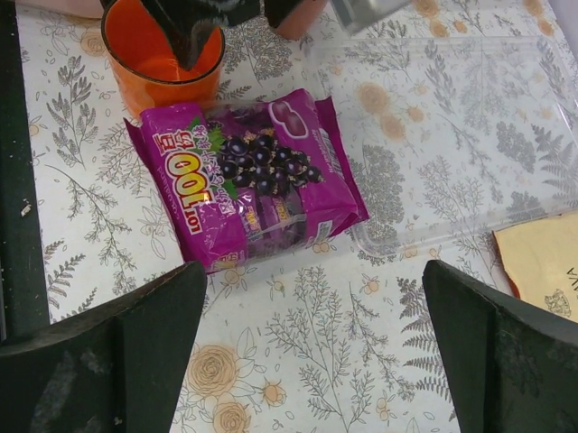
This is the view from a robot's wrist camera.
Work out whether the point at (x=438, y=62) or the point at (x=11, y=93) is the more distant one. Answer in a sentence. Between the point at (x=438, y=62) and the point at (x=11, y=93), the object deeper in the scene is the point at (x=438, y=62).
camera-to-point at (x=505, y=141) minus camera-to-point at (x=23, y=25), in millimetres? Answer in a sentence. Taking the point at (x=23, y=25) as the reference, the point at (x=505, y=141) is farther away by 102 mm.
In this picture, how far from the camera is the point at (x=293, y=283), in millimetres? Answer in a sentence. The point at (x=293, y=283) lies at roughly 357 mm from the camera.
